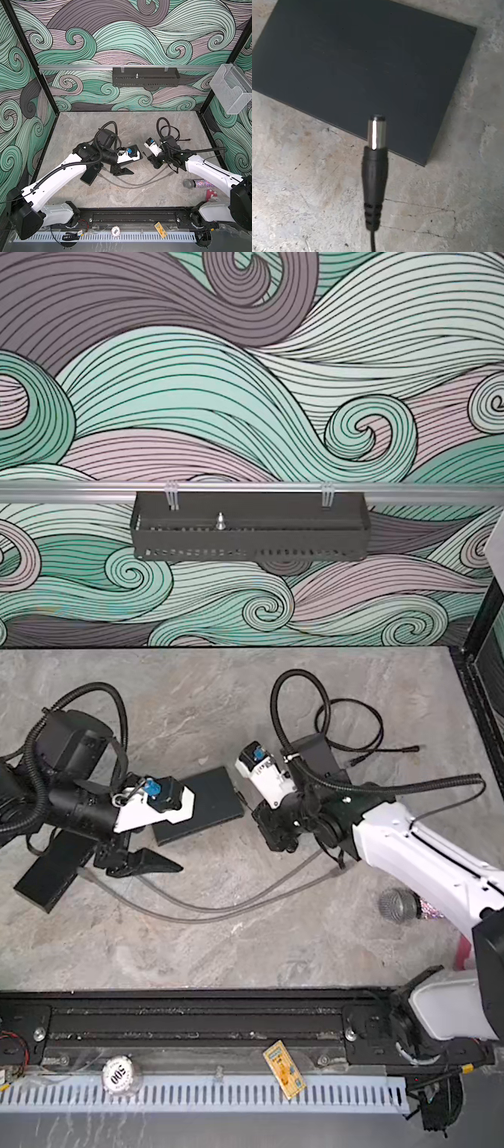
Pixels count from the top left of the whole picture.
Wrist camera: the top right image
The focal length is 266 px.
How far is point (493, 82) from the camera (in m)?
0.208
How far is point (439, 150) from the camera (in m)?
0.203
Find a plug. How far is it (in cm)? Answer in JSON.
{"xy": [376, 140], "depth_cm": 8.4}
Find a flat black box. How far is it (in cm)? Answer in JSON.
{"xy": [354, 62], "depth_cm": 20.2}
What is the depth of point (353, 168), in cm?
20.9
